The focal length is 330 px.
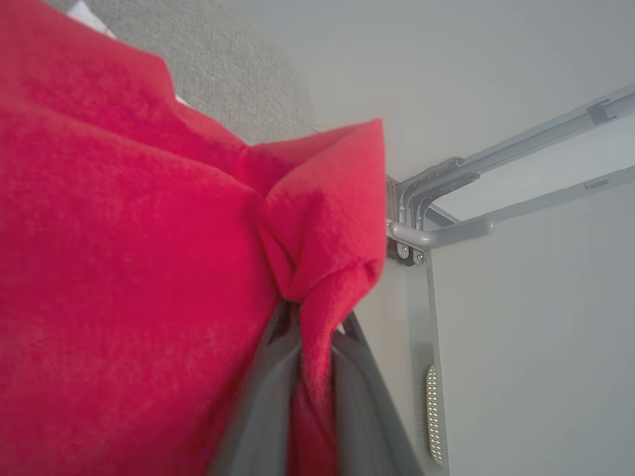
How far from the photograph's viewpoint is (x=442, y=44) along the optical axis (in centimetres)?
49.0

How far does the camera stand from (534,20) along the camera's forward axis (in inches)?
17.67

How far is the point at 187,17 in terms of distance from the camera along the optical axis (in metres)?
0.182

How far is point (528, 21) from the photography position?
450 mm

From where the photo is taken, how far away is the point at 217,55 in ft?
0.621

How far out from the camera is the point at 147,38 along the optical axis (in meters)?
0.160

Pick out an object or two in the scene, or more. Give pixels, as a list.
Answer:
- red garment [82,264]
- rail bracket [421,196]

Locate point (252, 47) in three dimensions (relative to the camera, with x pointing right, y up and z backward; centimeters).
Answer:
(-4.3, 12.7, -21.4)

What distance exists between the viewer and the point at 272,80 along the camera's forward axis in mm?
221

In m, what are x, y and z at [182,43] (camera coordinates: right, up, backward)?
(-0.074, 0.107, -0.175)

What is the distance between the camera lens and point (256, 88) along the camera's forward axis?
206mm
